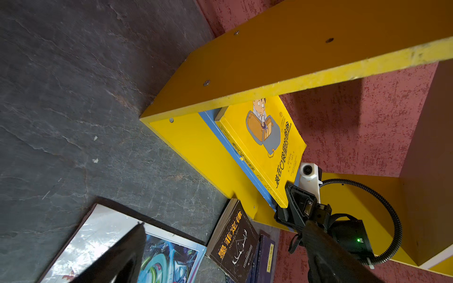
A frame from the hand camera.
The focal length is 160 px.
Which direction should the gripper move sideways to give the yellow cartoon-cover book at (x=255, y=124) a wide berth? Left
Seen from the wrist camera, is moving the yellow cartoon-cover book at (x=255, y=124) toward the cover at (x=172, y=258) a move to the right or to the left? Left
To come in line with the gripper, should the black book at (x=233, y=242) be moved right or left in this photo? Left
